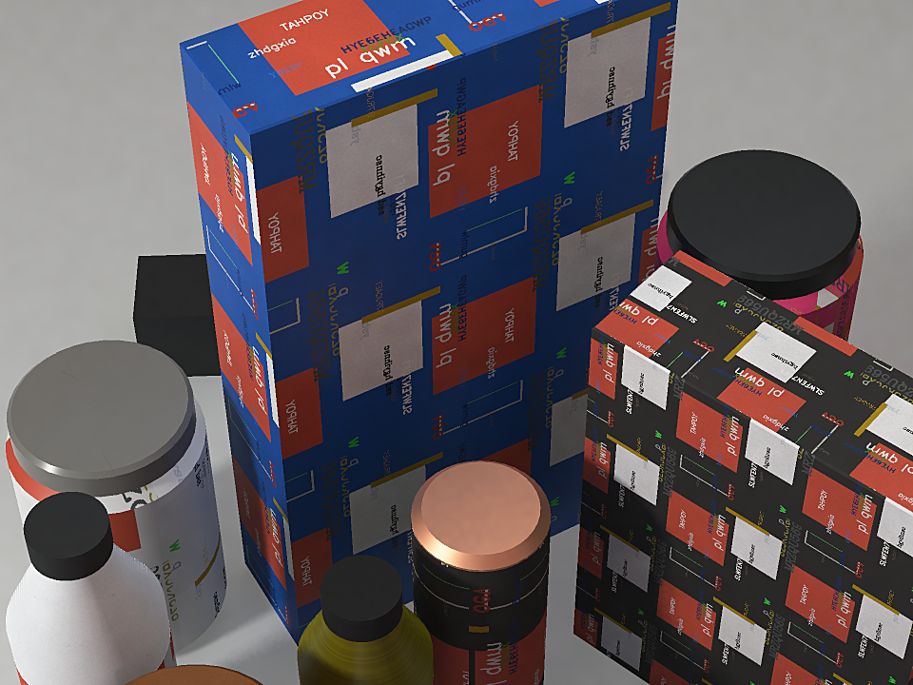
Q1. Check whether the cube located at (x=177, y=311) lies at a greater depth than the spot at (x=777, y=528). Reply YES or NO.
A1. YES

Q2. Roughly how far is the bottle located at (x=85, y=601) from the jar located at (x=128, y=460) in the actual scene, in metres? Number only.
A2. 0.083

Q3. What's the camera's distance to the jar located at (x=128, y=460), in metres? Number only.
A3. 0.818

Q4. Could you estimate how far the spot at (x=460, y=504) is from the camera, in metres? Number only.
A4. 0.794

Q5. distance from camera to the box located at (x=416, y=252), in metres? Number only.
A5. 0.777

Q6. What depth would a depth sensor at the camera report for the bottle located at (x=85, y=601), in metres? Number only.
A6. 0.749

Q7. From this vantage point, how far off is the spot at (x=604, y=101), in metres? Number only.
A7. 0.776

